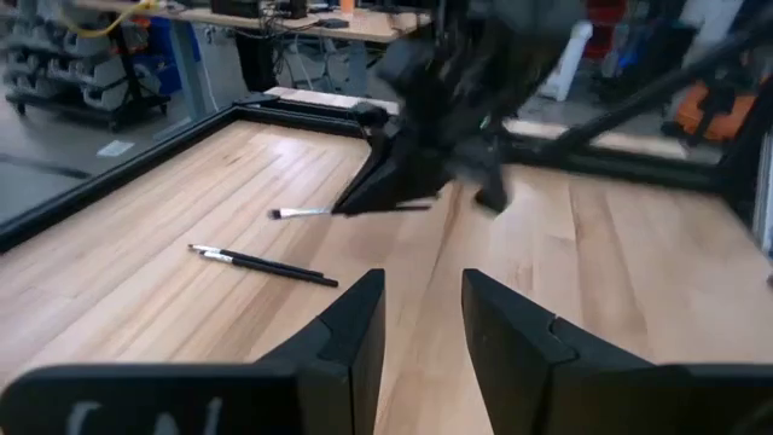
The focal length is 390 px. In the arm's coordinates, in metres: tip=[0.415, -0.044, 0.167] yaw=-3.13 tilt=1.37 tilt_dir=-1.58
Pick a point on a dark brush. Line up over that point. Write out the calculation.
Dark brush: at (261, 261)
Going straight down, the gripper lands: below the picture
Error right in the picture ≈ -0.116 m
Error up in the picture ≈ 0.202 m
Picture right, in the arm's axes = (cos(yaw), sin(yaw)) = (cos(-3.13), sin(-3.13)) = (-1.000, -0.012)
Picture up, in the arm's axes = (-sin(yaw), cos(yaw)) = (0.012, -1.000)
Move = error right × picture right + error up × picture up = -0.116 × (-1.000, -0.012) + 0.202 × (0.012, -1.000) = (0.118, -0.201) m
Goal = tip + move = (0.415, -0.044) + (0.118, -0.201) = (0.533, -0.245) m
Length of the move = √(0.118² + (-0.201)²) = 0.233 m
Already lined up (within 0.02 m)? 0.233 ≥ 0.02, so no
